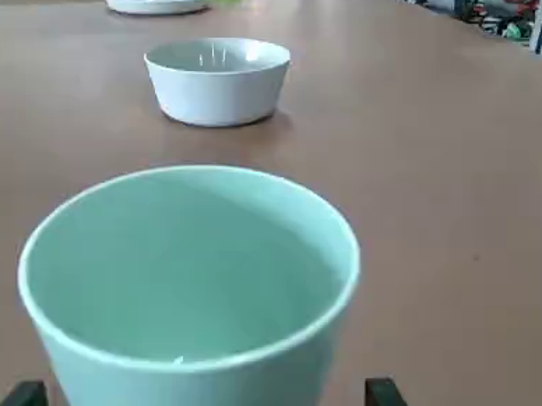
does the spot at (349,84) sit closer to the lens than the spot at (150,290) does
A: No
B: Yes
A: No
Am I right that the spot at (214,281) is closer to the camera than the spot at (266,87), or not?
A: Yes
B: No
A: Yes
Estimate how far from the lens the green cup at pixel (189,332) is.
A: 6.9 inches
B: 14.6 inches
A: 6.9 inches
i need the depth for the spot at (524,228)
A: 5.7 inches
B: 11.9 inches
B: 11.9 inches
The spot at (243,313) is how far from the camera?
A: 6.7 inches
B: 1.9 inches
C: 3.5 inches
A: 6.7 inches
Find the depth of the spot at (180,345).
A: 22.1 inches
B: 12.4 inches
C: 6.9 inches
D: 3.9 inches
C: 6.9 inches
